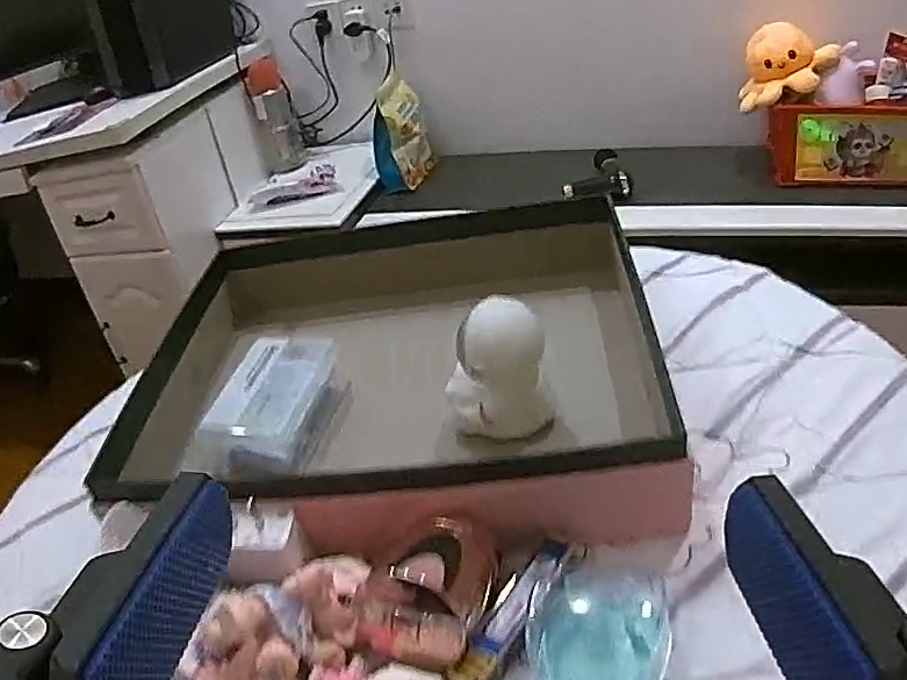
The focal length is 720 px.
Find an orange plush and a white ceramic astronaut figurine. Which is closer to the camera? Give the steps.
Orange plush: pixel (780, 62), depth: about 114.0 cm
White ceramic astronaut figurine: pixel (497, 392), depth: about 34.7 cm
Comparison: 34.7 < 114.0
Closer to the camera: white ceramic astronaut figurine
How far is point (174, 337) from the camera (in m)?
0.409
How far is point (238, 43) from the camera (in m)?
1.517
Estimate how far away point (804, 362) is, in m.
0.369
